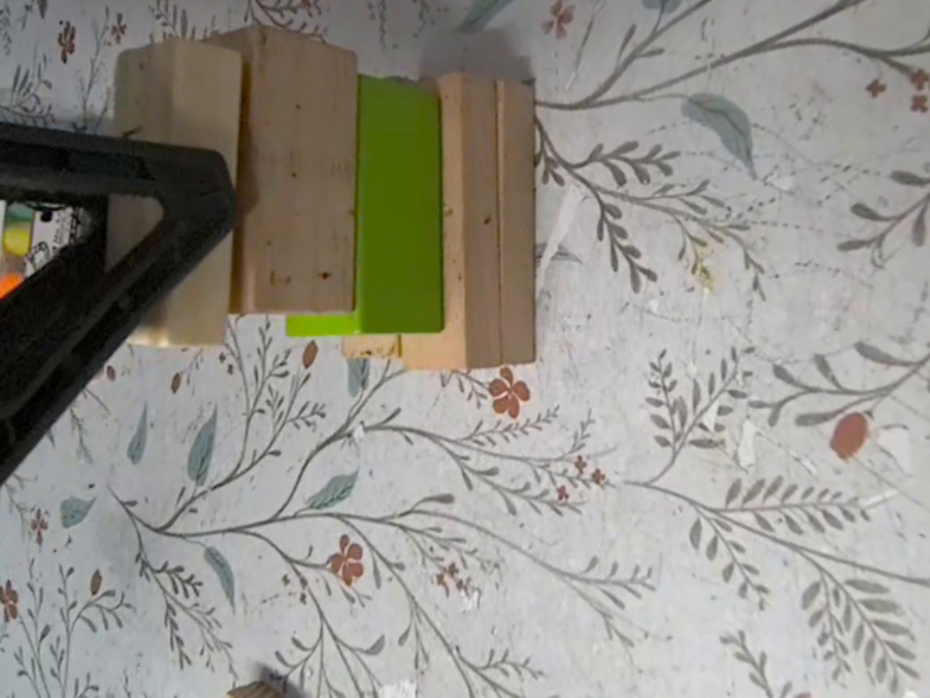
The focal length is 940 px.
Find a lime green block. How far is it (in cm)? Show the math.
Location: (402, 114)
Edges: (361, 77), (365, 332)
Size in pixels = √((365 - 361)² + (332 - 77)²) = 255 px
True size ≈ 5.9 cm
Distance = focal length × true size / size in pixels = 940 × 5.9 / 255 = 21.7 cm
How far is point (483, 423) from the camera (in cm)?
28.0
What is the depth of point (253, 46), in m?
0.204
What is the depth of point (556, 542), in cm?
26.2
